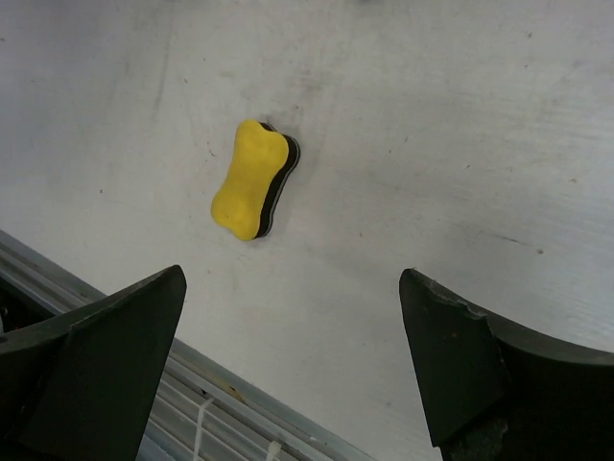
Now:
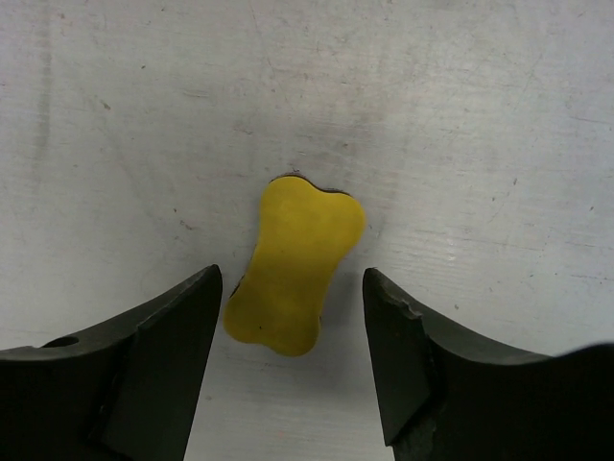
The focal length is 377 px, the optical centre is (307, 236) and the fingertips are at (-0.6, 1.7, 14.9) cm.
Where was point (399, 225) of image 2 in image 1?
[326, 165]
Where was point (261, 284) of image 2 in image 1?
[231, 188]
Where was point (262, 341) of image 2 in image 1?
[228, 226]
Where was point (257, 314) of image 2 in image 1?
[227, 207]
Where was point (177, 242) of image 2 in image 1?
[206, 163]
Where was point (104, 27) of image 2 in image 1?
[191, 38]
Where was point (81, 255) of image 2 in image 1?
[163, 166]
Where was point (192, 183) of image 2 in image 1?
[217, 127]
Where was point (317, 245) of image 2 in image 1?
[261, 164]
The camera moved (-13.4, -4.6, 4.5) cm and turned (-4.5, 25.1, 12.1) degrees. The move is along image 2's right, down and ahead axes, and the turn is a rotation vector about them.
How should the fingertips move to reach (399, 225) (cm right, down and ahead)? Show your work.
Match in image 1: (326, 165)
Lens distortion: small
With the camera's turn undone = (326, 165) rotated by (4.5, -25.1, -12.1) degrees = (132, 142)
Parallax in x = 132 - 399 = -267 px
Pixels from centre = 132 - 307 = -175 px
Depth = (focal length · move right - pixels from centre · move ahead) / parallax = (377 · (-13.4) - (-175) · 4.5) / (-267) = (-5051.8 - (-787.5)) / (-267) = -4264.3 / (-267) = 16.0 cm
Right of the camera = (x - centre x) · depth / focal length = (399 - 307) · 16.0 / 377 = 3.9 cm
Down from the camera = (y - centre y) · depth / focal length = (225 - 236) · 16.0 / 377 = -0.5 cm
Offset = (right, down, depth) - fingertips = (3.9, -0.5, 16.0) - (-0.6, 1.7, 14.9) = (4.5, -2.2, 1.1) cm
Between the fingers? no
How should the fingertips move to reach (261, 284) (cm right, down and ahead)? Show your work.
Match in image 1: (231, 188)
Lens distortion: small
With the camera's turn undone = (231, 188) rotated by (4.5, -25.1, -12.1) degrees = (11, 184)
Parallax in x = 11 - 261 = -250 px
Pixels from centre = 11 - 307 = -296 px
Depth = (focal length · move right - pixels from centre · move ahead) / parallax = (377 · (-13.4) - (-296) · 4.5) / (-250) = (-5051.8 - (-1332)) / (-250) = -3719.8 / (-250) = 14.9 cm
Right of the camera = (x - centre x) · depth / focal length = (261 - 307) · 14.9 / 377 = -1.8 cm
Down from the camera = (y - centre y) · depth / focal length = (284 - 236) · 14.9 / 377 = 1.9 cm
Offset = (right, down, depth) - fingertips = (-1.8, 1.9, 14.9) - (-0.6, 1.7, 14.9) = (-1.2, 0.2, 0.0) cm
Between the fingers? yes
